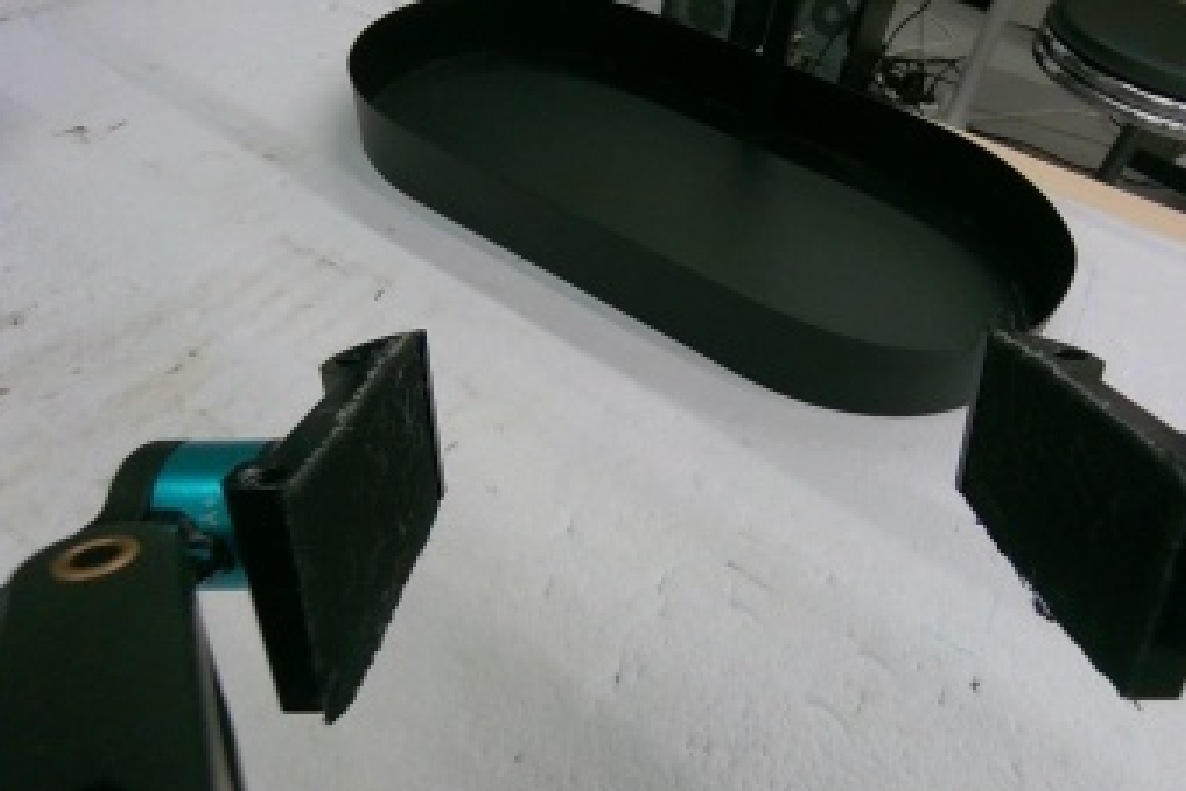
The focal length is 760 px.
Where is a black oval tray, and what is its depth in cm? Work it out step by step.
Location: (795, 225)
Opposite edges: (350, 55), (1033, 328)
Span in pixels = √((1033 − 350)² + (328 − 55)²) = 736 px
Real span ≈ 28.8 cm
Depth = focal length × real span ÷ span in pixels = 760 × 28.8 ÷ 736 = 29.7 cm
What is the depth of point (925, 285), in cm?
29.3
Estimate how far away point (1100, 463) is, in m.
0.085
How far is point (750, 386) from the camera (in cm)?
24.5
